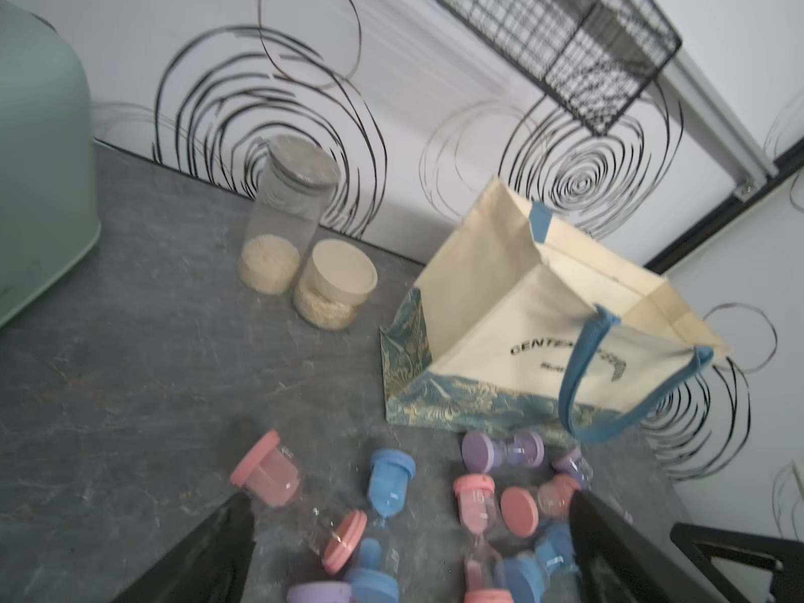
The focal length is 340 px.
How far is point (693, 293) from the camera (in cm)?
70.0
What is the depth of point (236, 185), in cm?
50.6
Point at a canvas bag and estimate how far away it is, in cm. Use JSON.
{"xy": [541, 335], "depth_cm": 30.4}
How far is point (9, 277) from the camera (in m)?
0.23
